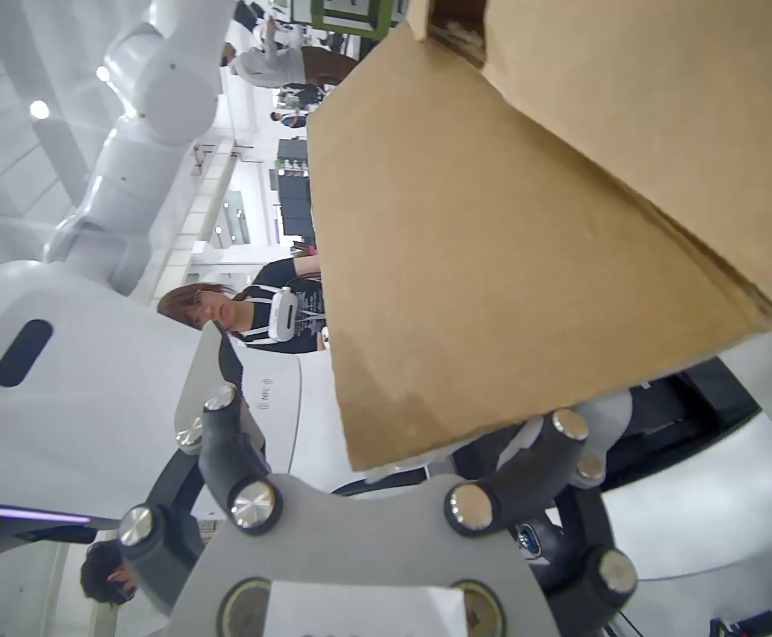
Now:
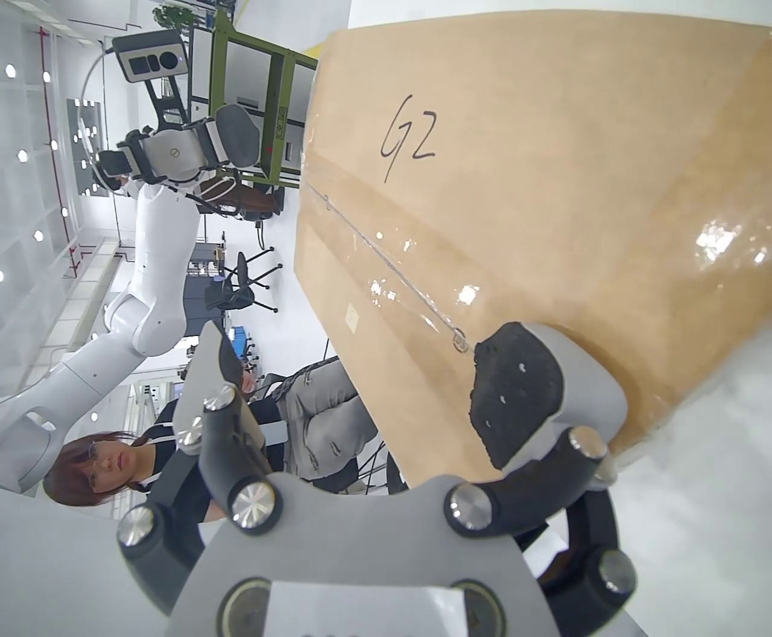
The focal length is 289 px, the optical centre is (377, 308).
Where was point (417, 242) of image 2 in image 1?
out of view
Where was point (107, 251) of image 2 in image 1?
[225, 150]
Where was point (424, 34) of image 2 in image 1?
out of view
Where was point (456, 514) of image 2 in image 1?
on the gripper
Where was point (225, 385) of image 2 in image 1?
on the gripper
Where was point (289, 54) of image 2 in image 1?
out of view
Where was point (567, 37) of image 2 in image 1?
out of view
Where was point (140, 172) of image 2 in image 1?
out of view
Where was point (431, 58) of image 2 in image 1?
out of view
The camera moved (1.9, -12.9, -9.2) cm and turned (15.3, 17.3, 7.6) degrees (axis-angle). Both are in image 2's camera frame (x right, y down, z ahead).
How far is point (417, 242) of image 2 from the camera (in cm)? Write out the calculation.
Same point in image 1: out of view, so can't triangulate
Depth by eye ≈ 15.0 cm
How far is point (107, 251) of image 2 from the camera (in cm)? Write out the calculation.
Same point in image 1: (225, 150)
Lens distortion: too large to triangulate
Depth by eye ≈ 507.9 cm
